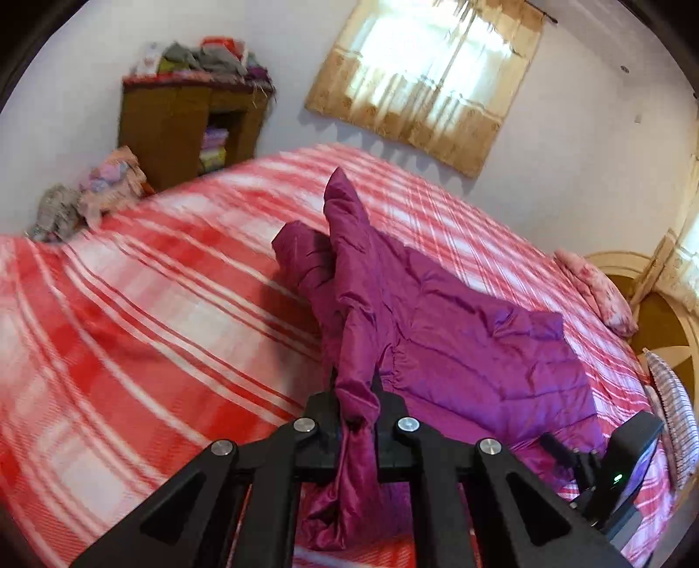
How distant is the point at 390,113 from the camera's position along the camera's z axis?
64.80 inches

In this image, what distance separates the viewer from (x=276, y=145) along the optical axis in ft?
6.447

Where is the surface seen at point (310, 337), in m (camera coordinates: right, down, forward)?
(-0.035, 0.030, 0.226)

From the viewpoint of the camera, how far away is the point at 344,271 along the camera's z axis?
0.132 m

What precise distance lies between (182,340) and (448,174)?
2.208 meters

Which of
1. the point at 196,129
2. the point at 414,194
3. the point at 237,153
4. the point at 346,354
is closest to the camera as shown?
the point at 346,354

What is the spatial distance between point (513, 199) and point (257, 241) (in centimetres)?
227.6

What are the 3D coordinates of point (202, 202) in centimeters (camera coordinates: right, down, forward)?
(-21.0, -14.0, 31.8)

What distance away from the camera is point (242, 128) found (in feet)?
5.191

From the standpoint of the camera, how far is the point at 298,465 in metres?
0.065

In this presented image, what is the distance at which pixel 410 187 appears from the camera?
901 millimetres

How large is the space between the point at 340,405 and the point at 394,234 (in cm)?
42.4

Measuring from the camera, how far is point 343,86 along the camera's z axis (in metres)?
1.566

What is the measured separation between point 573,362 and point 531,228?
2188mm

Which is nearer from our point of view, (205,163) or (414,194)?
(414,194)

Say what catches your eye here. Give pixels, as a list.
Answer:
- magenta puffer jacket (459, 350)

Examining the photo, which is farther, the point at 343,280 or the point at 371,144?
the point at 371,144

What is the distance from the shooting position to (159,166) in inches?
41.51
